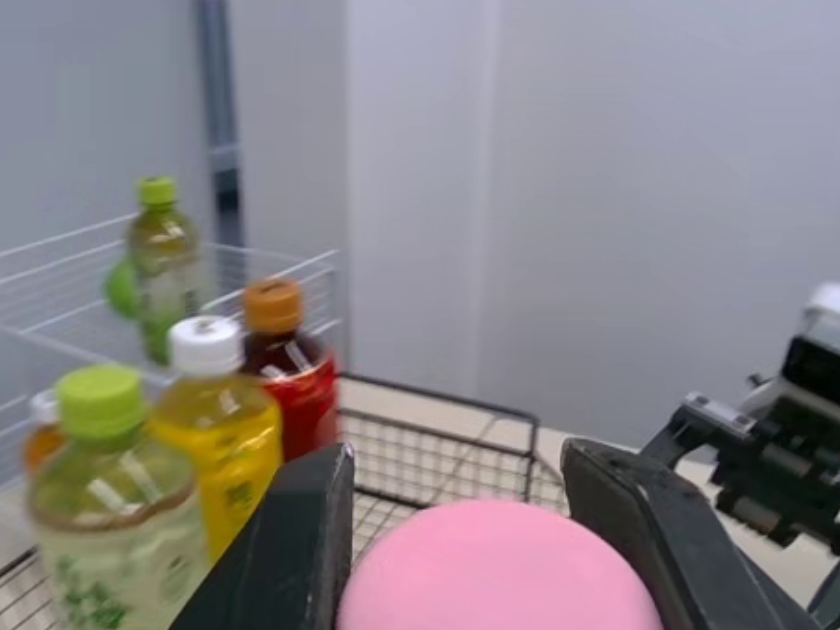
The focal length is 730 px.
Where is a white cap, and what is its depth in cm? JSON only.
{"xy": [204, 343], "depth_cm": 29.6}
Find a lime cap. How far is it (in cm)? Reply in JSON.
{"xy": [102, 404], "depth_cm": 25.1}
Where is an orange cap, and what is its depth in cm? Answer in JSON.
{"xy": [271, 299], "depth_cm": 35.1}
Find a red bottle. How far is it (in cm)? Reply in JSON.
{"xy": [292, 364], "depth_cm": 35.8}
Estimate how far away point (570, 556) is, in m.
0.072
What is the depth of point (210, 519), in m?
0.315
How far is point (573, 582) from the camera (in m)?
0.070
